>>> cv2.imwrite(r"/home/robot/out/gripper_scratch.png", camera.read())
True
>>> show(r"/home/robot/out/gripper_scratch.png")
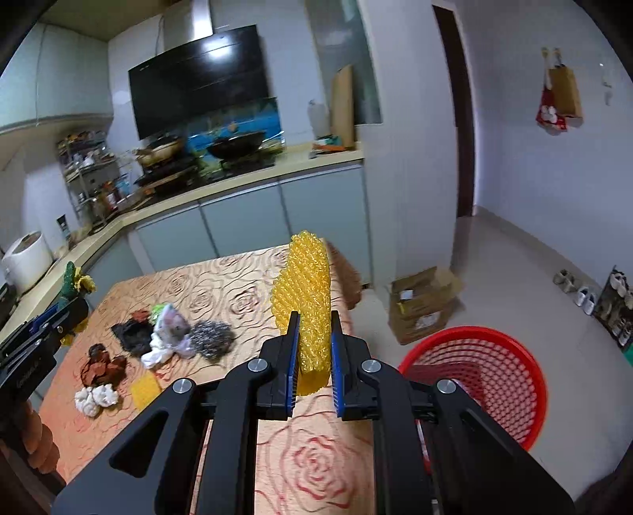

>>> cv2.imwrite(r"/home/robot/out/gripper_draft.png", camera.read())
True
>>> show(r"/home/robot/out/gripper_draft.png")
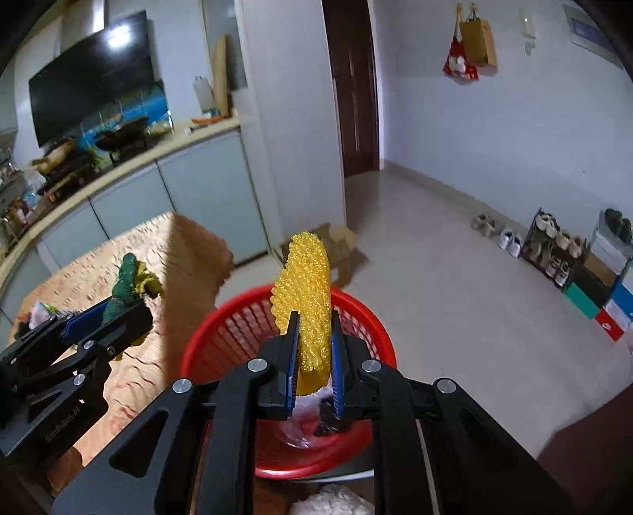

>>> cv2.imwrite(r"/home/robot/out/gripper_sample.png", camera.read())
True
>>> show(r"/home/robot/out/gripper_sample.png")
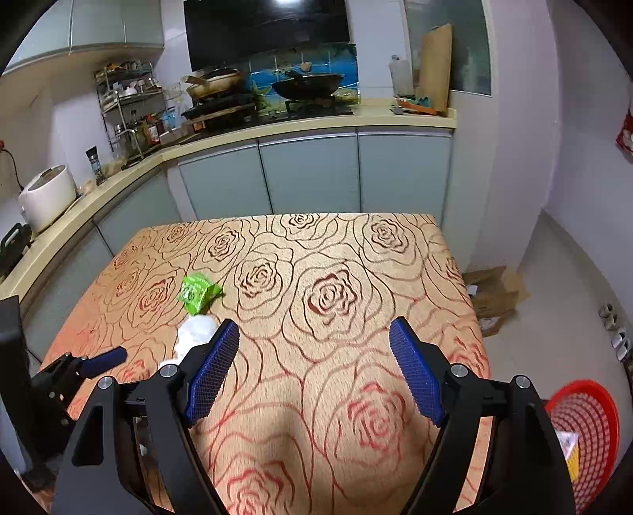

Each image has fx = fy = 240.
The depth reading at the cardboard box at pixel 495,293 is 74.9 centimetres.
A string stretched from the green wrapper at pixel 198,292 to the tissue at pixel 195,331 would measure 6.9 centimetres.
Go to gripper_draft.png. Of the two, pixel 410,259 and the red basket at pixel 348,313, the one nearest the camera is the red basket at pixel 348,313.
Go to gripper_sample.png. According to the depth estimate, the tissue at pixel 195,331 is 21.4 centimetres from the camera.
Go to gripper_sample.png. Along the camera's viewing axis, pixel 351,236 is 35.6 centimetres out.
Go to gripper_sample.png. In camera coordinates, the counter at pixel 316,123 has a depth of 75.5 centimetres.
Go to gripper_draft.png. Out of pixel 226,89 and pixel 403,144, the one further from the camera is pixel 403,144.
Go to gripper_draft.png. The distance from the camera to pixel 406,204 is 164.9 centimetres.
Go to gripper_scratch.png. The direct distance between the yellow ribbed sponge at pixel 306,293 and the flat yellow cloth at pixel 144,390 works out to 30.8 centimetres.
